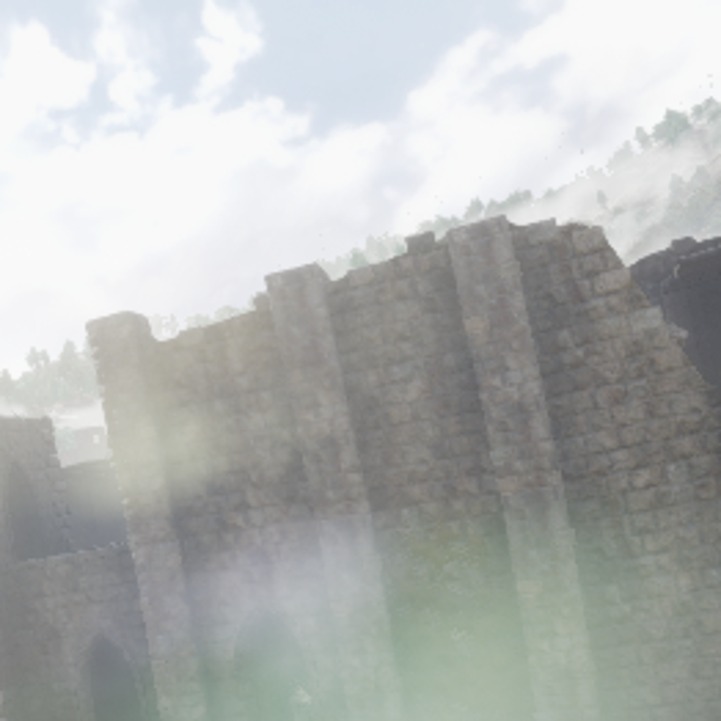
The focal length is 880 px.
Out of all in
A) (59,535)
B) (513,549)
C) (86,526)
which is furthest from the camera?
(86,526)

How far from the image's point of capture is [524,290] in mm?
21035

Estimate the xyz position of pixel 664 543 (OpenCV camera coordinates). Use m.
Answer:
(6.44, 4.10, 20.00)

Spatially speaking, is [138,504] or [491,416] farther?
[138,504]

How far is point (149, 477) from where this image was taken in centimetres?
2188

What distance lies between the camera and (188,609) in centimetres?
2137

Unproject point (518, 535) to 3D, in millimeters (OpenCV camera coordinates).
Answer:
(3443, 4001, 20140)

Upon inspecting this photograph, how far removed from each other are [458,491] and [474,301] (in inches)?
169

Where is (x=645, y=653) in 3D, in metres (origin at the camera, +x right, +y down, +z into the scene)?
(6.16, 6.53, 19.82)

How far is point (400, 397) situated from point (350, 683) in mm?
6929

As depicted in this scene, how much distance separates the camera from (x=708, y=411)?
66.1 ft

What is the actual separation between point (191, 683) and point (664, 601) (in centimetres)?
1124

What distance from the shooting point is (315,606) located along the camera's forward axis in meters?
21.2

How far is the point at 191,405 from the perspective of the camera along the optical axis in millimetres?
22253

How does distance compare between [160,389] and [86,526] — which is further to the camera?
[86,526]

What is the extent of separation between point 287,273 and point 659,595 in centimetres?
1105

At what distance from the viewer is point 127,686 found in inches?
1023

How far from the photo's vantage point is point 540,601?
19.9 meters

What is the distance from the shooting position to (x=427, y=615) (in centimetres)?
2066

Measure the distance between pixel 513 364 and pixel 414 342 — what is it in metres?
2.32

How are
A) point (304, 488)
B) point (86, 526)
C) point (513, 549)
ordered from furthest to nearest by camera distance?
point (86, 526) → point (304, 488) → point (513, 549)

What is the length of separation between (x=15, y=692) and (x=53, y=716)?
1.32 metres
